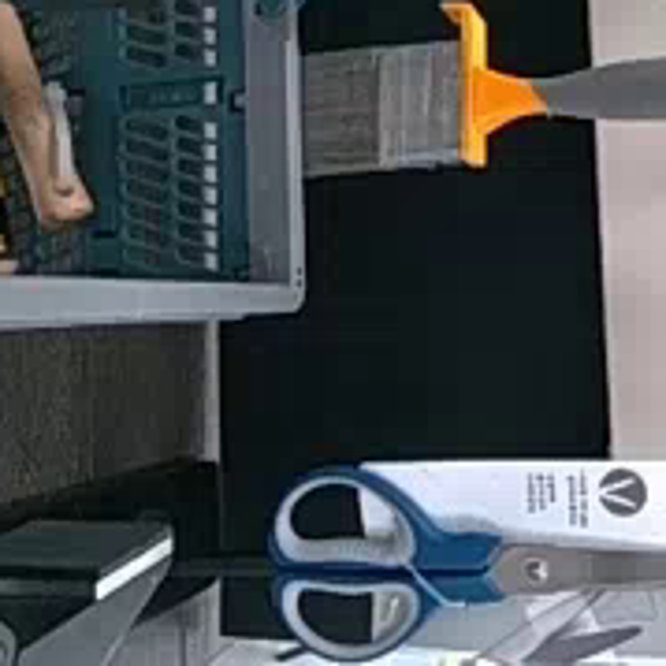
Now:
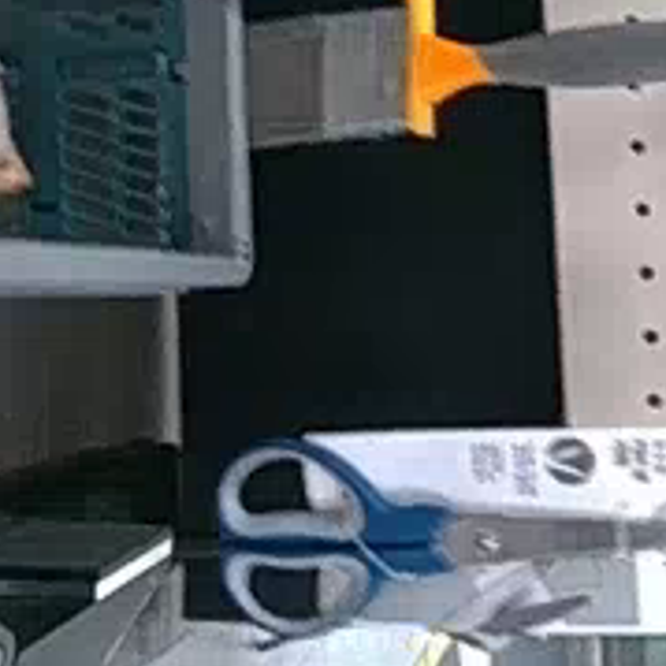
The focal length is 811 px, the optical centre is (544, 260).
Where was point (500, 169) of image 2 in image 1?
[540, 192]
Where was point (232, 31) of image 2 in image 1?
[290, 61]
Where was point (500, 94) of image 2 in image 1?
[550, 125]
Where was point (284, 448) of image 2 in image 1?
[340, 476]
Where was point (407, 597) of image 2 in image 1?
[457, 624]
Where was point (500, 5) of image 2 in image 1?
[547, 34]
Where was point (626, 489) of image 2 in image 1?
out of view
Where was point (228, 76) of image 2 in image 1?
[287, 107]
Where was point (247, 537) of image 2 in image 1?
[301, 563]
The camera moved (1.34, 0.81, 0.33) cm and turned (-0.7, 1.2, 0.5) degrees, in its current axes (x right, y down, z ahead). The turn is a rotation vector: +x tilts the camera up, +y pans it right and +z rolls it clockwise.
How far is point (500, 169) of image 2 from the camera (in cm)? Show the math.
In image 1: (540, 192)
Lens distortion: small
Corrected for the turn = (540, 192) rotated by (0.7, -1.2, -0.5) degrees = (522, 182)
Shift in x = 522 - 500 = 22 px
Pixels from centre = 522 - 544 = -22 px
Depth = (focal length * move right - pixels from centre * move ahead) / shift = (811 * 1.34 - (-22) * 0.33) / 22 = (1086.74 - (-7.26)) / 22 = 1094 / 22 = 49.7 cm
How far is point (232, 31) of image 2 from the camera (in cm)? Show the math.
In image 1: (290, 61)
Lens distortion: small
Corrected for the turn = (290, 61) rotated by (0.7, -1.2, -0.5) degrees = (269, 51)
Shift in x = 269 - 232 = 37 px
Pixels from centre = 269 - 544 = -275 px
Depth = (focal length * move right - pixels from centre * move ahead) / shift = (811 * 1.34 - (-275) * 0.33) / 37 = (1086.74 - (-90.75)) / 37 = 1177.49 / 37 = 31.8 cm
